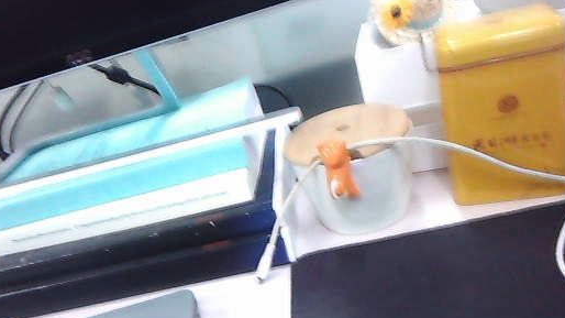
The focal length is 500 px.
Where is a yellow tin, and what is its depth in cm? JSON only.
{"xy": [501, 61], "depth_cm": 34.7}
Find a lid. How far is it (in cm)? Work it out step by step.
Location: (353, 123)
Edge pixels: (284, 147), (404, 111)
Apparent span = √((404 − 284)² + (147 − 111)²) = 125 px
Actual span ≈ 10.2 cm
Distance = focal length × actual span / apparent span = 500 × 10.2 / 125 = 40.8 cm
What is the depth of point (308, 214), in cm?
46.0
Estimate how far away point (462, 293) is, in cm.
32.1
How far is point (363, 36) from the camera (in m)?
0.471
